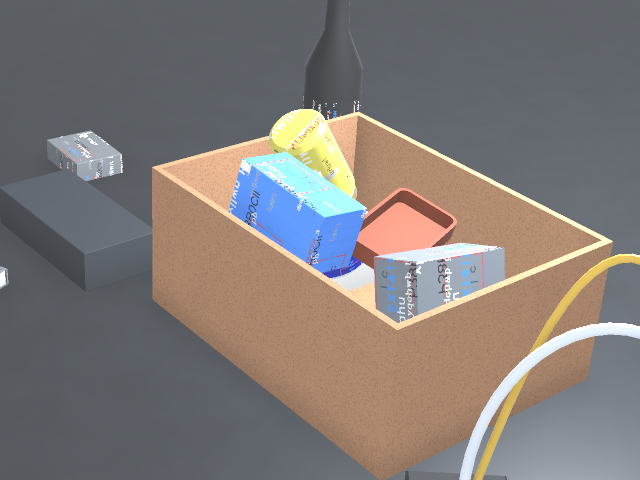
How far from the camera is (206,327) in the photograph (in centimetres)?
138.3

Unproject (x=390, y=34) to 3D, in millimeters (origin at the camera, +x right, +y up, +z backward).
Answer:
(131, 381, -2338)

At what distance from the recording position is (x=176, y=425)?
125.7cm

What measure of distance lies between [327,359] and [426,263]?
0.446ft

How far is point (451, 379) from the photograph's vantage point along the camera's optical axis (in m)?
1.205

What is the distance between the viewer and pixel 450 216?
4.581ft

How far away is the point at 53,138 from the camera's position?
5.817ft

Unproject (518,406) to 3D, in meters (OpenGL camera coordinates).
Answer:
(0.205, -0.172, -1.304)

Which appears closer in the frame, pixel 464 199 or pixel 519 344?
pixel 519 344

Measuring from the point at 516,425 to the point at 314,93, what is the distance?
21.68 inches

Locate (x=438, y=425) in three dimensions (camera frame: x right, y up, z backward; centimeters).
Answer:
(11.5, -18.0, -122.2)

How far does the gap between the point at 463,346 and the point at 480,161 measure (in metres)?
0.706

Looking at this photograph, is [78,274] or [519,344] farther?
[78,274]

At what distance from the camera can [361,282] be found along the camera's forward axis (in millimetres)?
1509

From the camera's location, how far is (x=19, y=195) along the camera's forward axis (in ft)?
5.135

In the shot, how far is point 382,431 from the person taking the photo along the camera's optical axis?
3.860 ft

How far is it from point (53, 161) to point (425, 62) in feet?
2.444

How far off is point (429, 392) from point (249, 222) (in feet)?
0.917

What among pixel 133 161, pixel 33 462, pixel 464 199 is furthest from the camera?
pixel 133 161

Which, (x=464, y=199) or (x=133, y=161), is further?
(x=133, y=161)

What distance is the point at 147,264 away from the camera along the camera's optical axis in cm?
151.5

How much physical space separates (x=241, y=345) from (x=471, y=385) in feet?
0.837

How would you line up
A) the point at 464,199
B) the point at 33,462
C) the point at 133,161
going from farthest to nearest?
the point at 133,161
the point at 464,199
the point at 33,462
